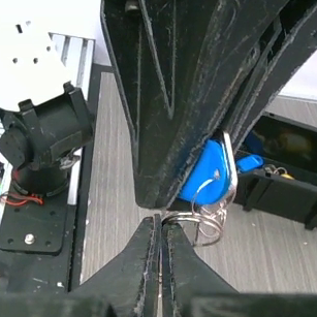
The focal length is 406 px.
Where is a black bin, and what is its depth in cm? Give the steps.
Position in the image: (295, 169)
Edges: (287, 218), (314, 127)
Size in the image = √((314 - 287)² + (218 - 127)²) = 95 px
Physical size ≈ 13.1 cm
Depth = focal length · physical size / size in the image = 406 · 13.1 / 95 = 56.0 cm
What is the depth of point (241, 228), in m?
0.525
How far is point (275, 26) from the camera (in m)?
0.115
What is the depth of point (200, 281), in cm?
8.8
